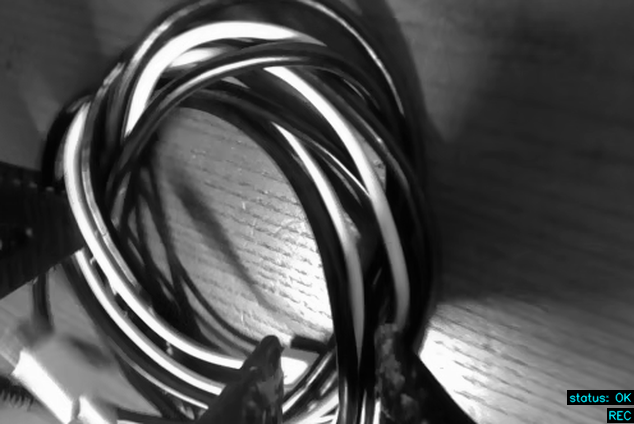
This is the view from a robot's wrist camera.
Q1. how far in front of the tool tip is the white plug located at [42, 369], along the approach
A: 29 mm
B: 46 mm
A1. B

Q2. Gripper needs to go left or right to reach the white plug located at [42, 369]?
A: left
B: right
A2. A

